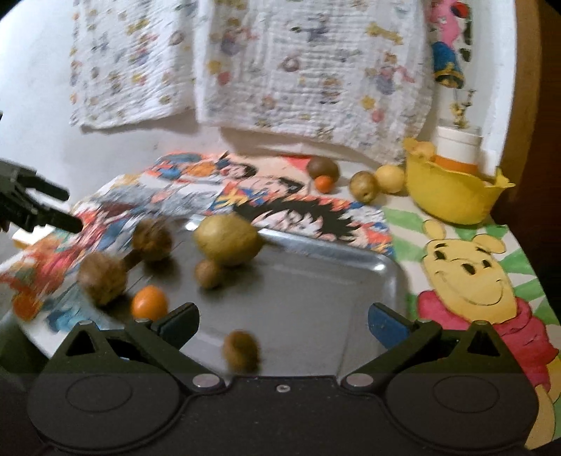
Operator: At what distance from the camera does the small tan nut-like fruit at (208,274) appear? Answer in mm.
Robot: Maybe 239 mm.
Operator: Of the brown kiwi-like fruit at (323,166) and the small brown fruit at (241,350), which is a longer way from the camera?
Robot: It would be the brown kiwi-like fruit.
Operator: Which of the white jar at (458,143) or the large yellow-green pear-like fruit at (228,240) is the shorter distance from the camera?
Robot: the large yellow-green pear-like fruit
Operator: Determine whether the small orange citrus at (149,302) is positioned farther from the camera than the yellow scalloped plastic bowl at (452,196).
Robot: nope
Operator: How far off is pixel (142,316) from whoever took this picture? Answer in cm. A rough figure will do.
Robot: I'd estimate 19 cm.
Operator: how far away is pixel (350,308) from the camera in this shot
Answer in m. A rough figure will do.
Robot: Somewhere near 0.23 m.
